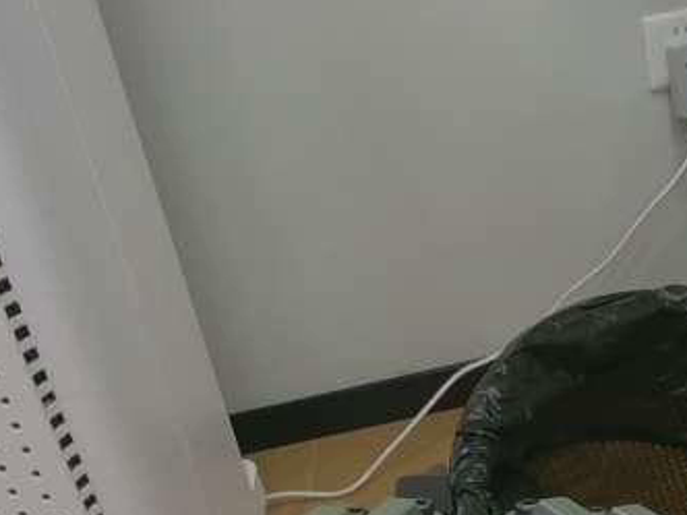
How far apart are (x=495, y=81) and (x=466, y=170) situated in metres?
0.109

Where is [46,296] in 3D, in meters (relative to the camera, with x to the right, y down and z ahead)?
(-0.165, 0.023, 0.472)

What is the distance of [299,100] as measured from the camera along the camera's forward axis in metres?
0.957

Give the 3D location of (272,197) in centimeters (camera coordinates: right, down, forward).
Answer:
(-8.3, -7.0, 98.9)

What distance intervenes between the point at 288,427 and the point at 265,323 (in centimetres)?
14.3

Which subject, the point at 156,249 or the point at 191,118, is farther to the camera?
the point at 191,118

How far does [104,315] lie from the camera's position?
1.684 feet

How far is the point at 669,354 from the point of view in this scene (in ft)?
0.875

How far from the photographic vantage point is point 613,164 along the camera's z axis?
970 millimetres

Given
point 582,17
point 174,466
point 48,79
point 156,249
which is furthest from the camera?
point 582,17

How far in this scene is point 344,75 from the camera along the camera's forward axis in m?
0.948

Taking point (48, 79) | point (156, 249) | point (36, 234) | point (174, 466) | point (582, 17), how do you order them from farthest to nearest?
point (582, 17), point (156, 249), point (174, 466), point (48, 79), point (36, 234)

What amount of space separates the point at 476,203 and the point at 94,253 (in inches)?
22.23

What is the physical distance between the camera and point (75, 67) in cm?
58.3

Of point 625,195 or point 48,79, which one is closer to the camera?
point 48,79

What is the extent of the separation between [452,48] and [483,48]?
0.036 m

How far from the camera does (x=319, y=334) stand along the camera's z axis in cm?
103.8

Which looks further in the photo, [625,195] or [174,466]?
[625,195]

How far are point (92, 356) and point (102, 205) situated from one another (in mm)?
118

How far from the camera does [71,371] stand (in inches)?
18.95

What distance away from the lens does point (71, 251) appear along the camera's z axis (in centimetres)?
48.8

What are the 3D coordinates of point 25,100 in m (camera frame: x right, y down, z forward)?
(-0.176, -0.087, 0.477)

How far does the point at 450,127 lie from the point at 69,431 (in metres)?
0.611
